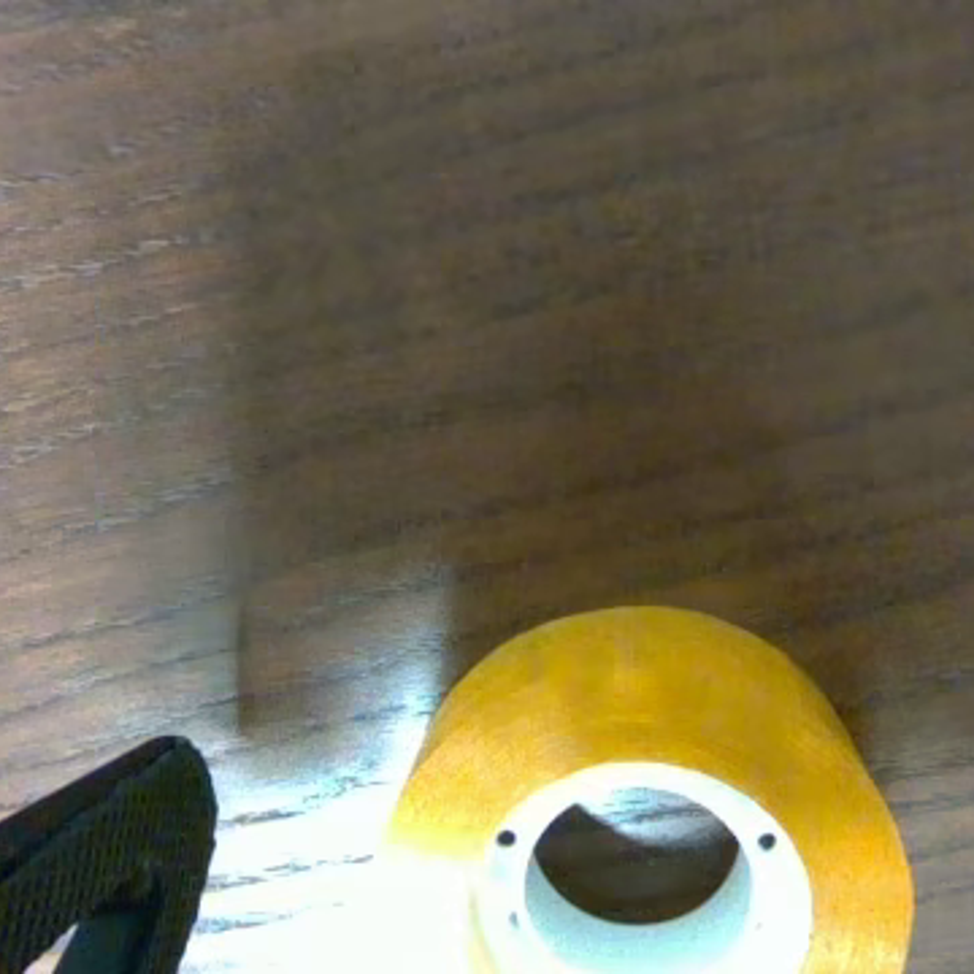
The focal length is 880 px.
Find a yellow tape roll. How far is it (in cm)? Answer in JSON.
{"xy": [634, 699], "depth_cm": 8.7}
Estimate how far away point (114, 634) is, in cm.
10.5
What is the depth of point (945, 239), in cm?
9.4
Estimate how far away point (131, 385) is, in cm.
9.9
